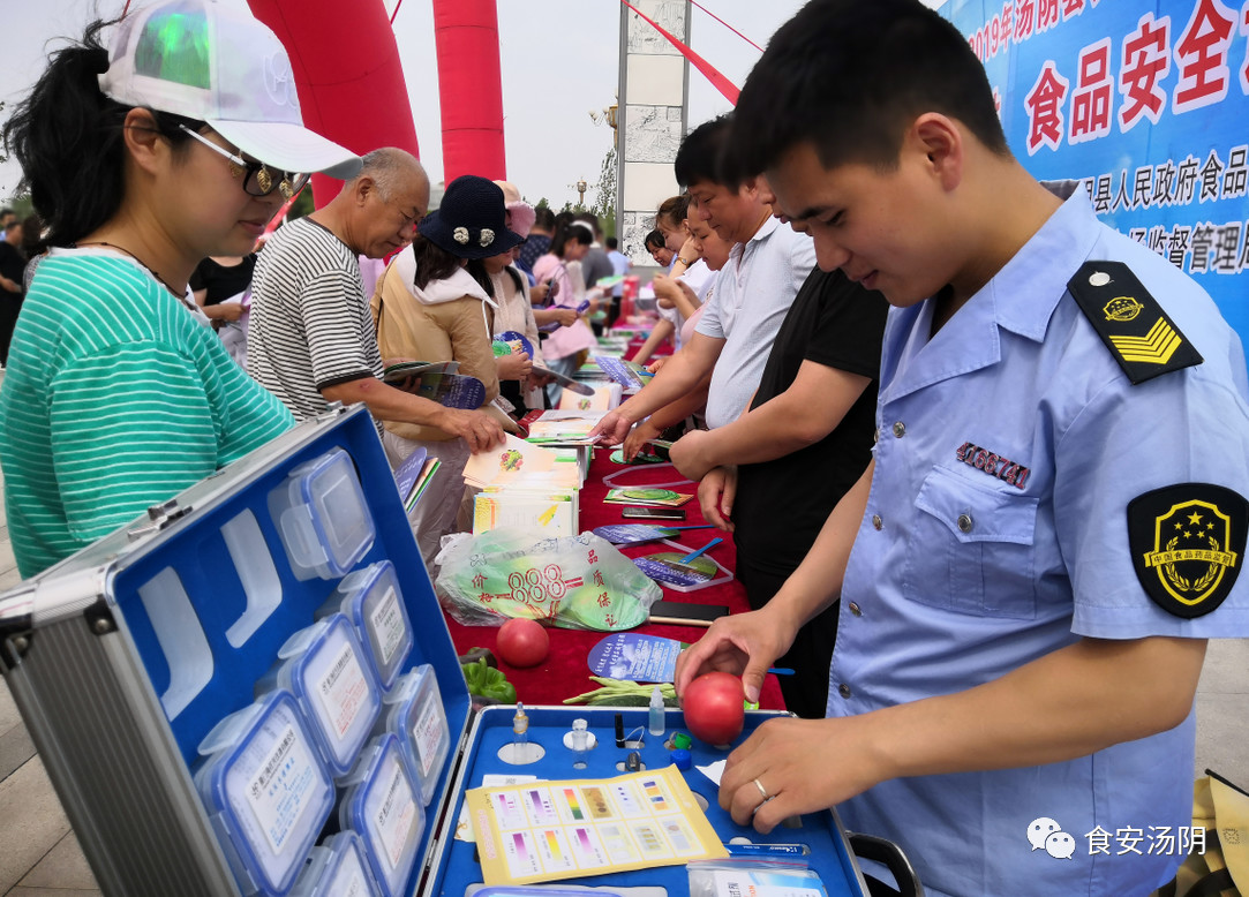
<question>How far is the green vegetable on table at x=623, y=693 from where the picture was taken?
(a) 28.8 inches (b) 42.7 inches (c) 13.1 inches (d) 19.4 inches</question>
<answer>(b)</answer>
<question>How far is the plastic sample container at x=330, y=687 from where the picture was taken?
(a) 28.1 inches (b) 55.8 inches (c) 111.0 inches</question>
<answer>(a)</answer>
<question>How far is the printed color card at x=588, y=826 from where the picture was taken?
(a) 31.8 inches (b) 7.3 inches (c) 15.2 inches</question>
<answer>(a)</answer>
